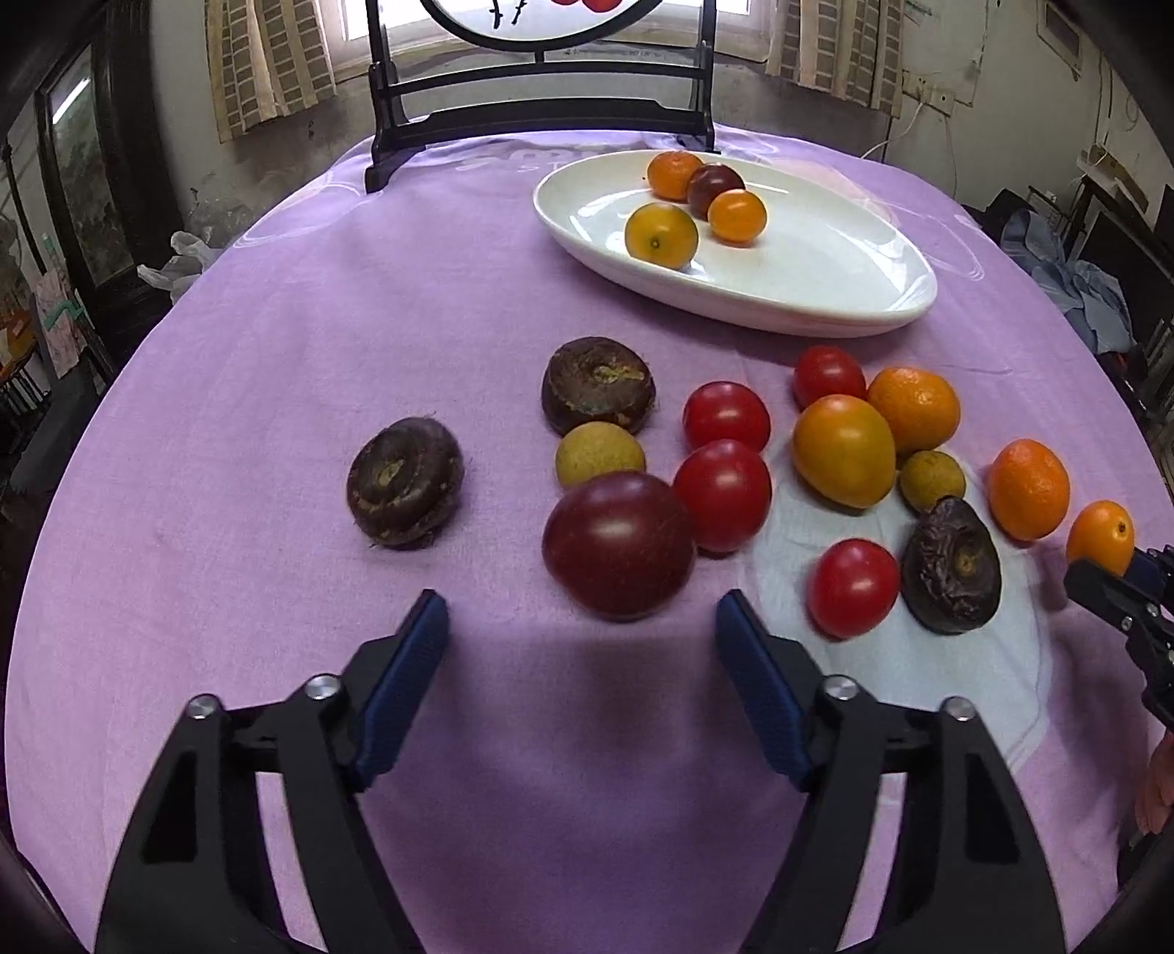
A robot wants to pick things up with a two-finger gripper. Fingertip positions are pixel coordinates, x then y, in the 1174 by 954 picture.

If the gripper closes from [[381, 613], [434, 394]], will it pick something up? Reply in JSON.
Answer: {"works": true}

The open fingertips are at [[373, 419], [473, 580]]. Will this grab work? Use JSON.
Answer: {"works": true}

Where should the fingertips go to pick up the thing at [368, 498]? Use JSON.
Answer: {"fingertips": [[331, 539], [492, 443]]}

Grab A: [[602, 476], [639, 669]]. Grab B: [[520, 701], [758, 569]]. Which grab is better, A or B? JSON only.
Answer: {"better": "A", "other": "slips"}

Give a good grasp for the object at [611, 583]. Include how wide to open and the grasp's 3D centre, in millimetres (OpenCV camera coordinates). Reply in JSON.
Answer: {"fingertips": [[512, 545], [721, 584]], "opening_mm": 61, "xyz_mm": [10, 23, 125]}

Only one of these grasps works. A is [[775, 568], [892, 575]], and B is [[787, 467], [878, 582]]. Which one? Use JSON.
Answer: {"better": "A", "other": "finger_hits_object"}

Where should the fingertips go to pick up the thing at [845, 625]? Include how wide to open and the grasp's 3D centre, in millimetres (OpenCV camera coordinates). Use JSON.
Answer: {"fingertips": [[798, 531], [879, 663]], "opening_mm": 51, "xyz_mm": [81, 35, 121]}

